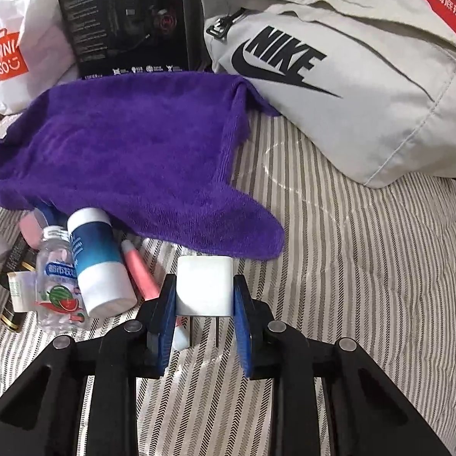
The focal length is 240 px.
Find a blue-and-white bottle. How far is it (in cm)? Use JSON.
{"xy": [99, 260], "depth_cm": 13.9}
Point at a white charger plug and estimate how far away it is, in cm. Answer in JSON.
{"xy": [205, 279], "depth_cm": 10.0}
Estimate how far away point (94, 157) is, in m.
0.229
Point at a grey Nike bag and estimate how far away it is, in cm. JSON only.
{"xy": [354, 83], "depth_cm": 13.8}
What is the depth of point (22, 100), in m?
0.304
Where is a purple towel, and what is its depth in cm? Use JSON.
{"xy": [131, 152], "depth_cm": 22.8}
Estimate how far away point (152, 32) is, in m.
0.258
